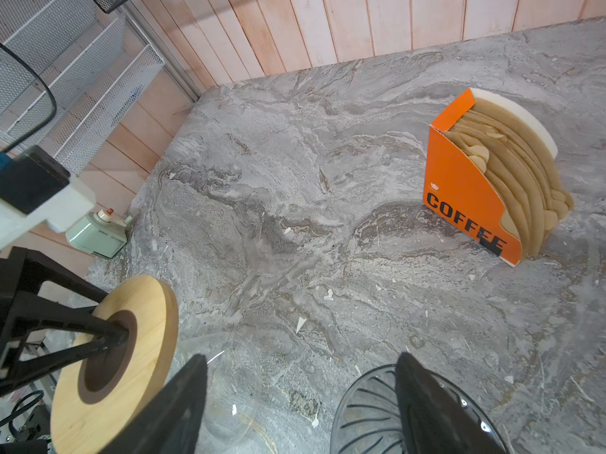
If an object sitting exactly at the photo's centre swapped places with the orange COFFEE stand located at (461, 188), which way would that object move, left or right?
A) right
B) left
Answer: A
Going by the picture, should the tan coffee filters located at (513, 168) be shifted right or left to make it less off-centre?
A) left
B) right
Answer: A
